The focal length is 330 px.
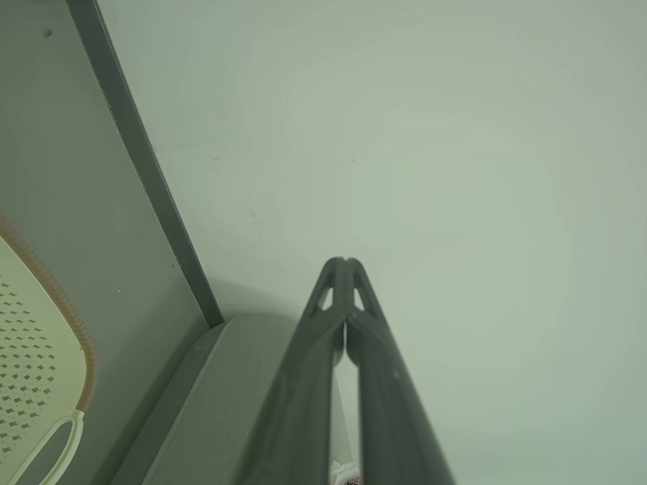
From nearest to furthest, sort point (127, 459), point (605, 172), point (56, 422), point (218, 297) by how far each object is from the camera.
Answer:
point (56, 422) < point (605, 172) < point (127, 459) < point (218, 297)

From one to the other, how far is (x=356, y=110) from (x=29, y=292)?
19.07 inches

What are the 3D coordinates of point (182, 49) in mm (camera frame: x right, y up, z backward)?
(-216, 298, -520)

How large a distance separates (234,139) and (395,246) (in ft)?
1.163

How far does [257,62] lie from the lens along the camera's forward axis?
0.527 meters

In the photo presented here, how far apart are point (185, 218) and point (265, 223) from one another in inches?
6.72

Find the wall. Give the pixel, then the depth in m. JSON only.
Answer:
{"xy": [513, 201], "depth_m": 0.533}

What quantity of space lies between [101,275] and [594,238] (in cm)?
84.5

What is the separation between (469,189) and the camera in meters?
0.552

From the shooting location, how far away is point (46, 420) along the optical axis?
35.9 cm

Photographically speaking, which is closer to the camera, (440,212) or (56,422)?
(56,422)

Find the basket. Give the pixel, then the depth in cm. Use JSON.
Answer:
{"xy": [9, 322], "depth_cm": 34.2}

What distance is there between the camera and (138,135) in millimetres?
604

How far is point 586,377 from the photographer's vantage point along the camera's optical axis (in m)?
0.669

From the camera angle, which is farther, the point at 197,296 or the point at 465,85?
the point at 197,296

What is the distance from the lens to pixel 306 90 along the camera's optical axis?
0.540 meters

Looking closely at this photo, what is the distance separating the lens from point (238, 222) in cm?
66.4

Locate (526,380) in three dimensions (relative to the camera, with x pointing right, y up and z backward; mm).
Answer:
(464, -315, -707)

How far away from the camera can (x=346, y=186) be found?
609 millimetres
